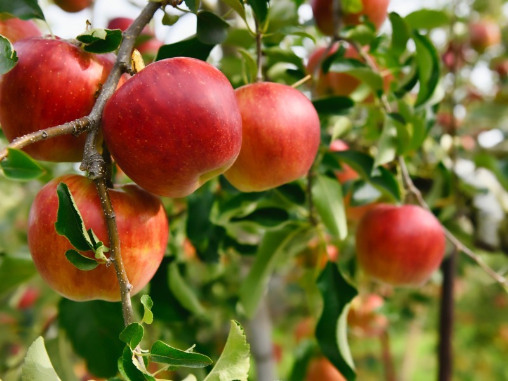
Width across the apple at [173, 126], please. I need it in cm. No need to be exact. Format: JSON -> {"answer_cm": 8}
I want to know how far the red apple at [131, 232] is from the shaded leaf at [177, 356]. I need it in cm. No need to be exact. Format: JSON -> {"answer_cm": 9}
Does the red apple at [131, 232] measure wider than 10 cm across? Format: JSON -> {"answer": false}
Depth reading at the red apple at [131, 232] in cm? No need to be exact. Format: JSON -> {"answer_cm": 43}
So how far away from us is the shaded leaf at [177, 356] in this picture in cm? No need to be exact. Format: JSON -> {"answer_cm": 37}
